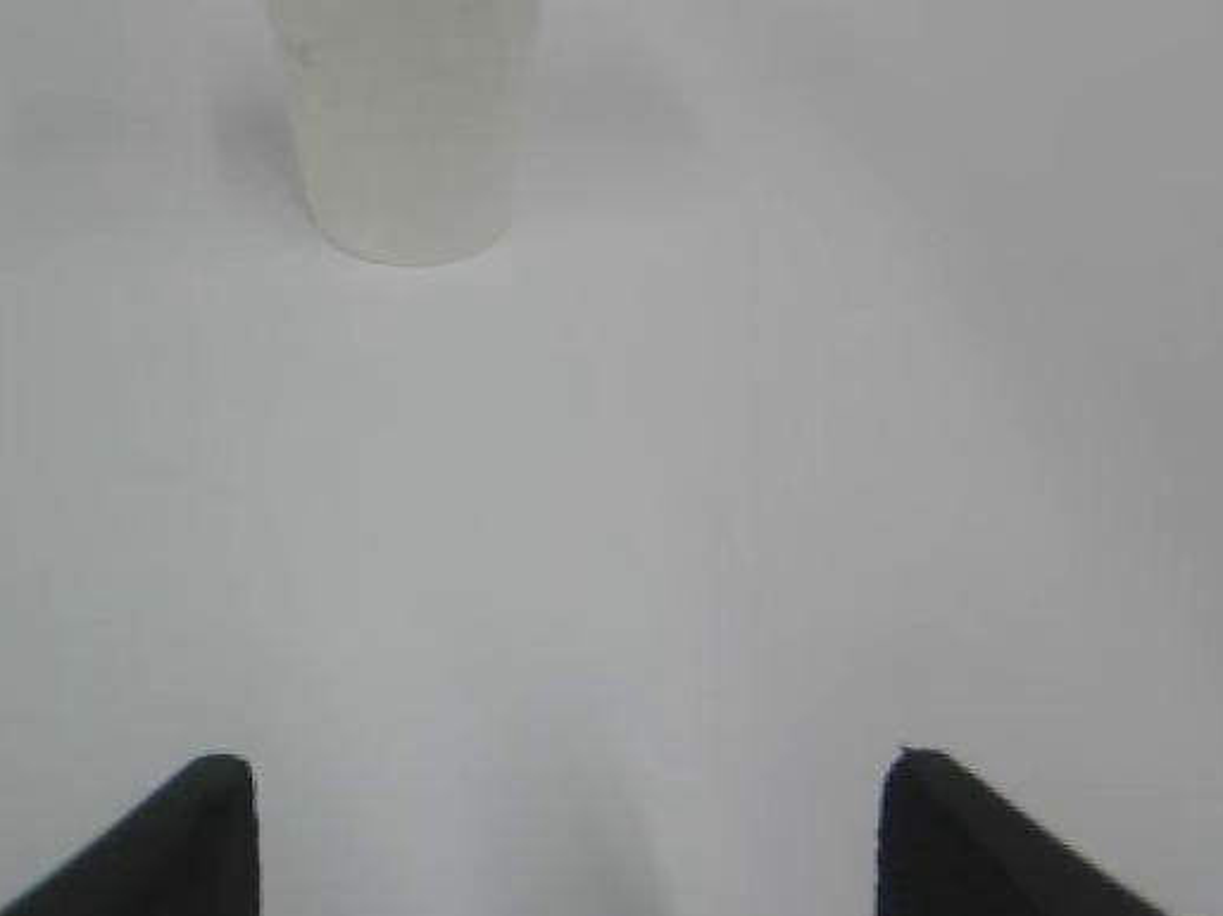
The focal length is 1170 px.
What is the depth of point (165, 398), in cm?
25.4
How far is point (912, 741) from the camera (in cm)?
20.5
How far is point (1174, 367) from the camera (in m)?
0.276
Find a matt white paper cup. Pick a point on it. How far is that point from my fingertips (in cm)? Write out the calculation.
Where the fingertips would meet: pixel (571, 840), depth ~ 12.0 cm
Matt white paper cup: pixel (403, 89), depth ~ 25.0 cm
Forward = object depth - fingertip depth = 25.0 - 12.0 = 13.0 cm
Right of the fingertips ~ -3.3 cm
Down from the fingertips ~ -12.6 cm
Straight-line distance = sqrt(forward**2 + right**2 + down**2) = sqrt(13.0**2 + (-3.3)**2 + (-12.6)**2) = 18.4 cm
